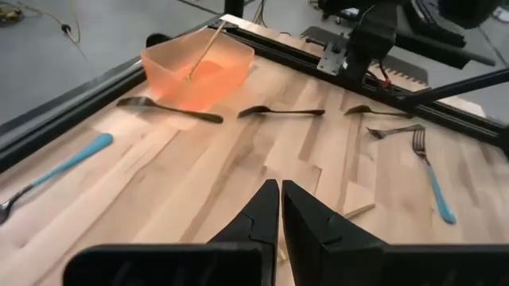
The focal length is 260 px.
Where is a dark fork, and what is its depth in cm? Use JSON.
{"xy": [419, 133], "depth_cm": 53.2}
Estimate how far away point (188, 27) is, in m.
2.55
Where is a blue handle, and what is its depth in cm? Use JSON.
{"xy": [444, 210], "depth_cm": 39.8}
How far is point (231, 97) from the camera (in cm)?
49.5
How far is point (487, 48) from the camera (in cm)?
81.5
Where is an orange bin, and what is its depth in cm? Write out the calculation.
Location: (170, 58)
Endpoints: (150, 87), (253, 52)
Span in pixels = √((253 − 150)² + (87 − 52)²) = 109 px
True span ≈ 20.6 cm
Distance = focal length × true span ÷ span in pixels = 260 × 20.6 ÷ 109 = 49.1 cm
